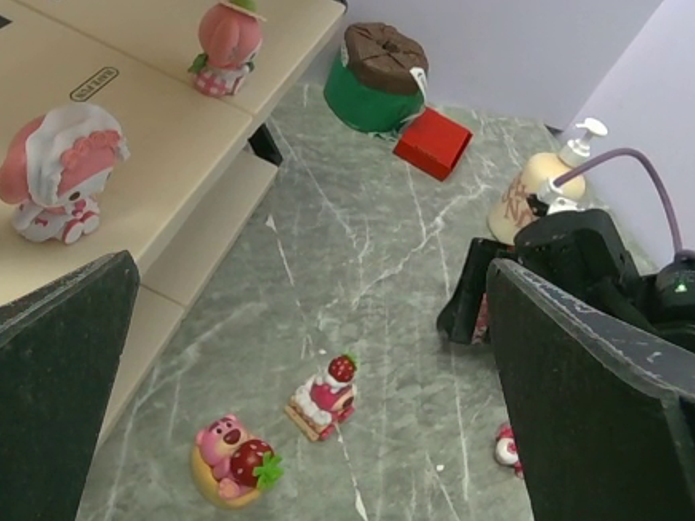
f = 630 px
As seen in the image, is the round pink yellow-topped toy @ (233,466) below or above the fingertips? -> In the image, the round pink yellow-topped toy @ (233,466) is below the fingertips.
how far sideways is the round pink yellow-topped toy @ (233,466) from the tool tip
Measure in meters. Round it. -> About 0.06 meters left.
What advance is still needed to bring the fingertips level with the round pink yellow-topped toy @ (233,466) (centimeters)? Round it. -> 5 centimeters.
